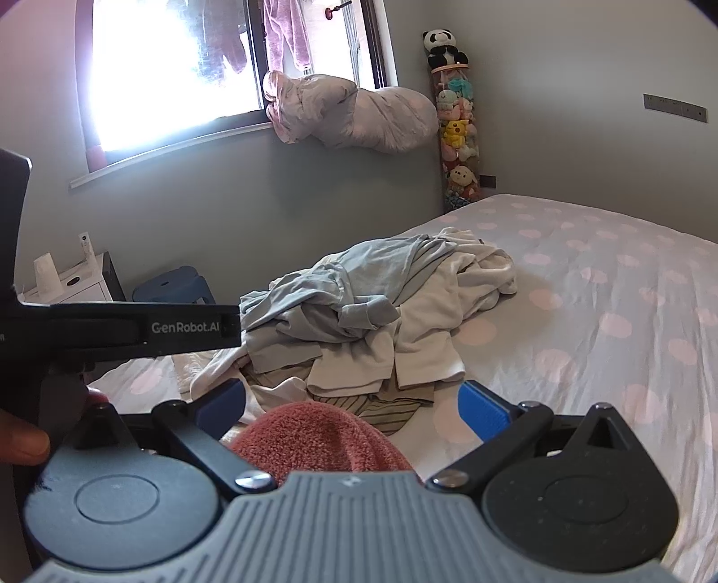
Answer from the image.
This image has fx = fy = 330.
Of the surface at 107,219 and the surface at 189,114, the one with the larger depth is the surface at 189,114.
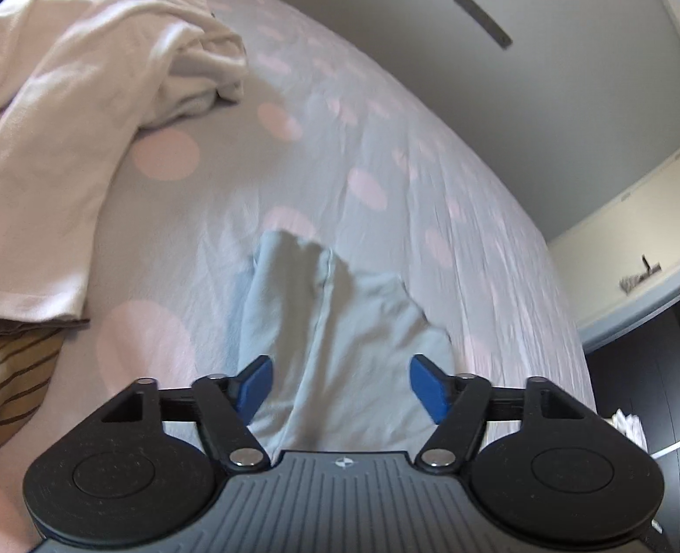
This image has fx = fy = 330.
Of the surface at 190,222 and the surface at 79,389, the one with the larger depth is the surface at 190,222.
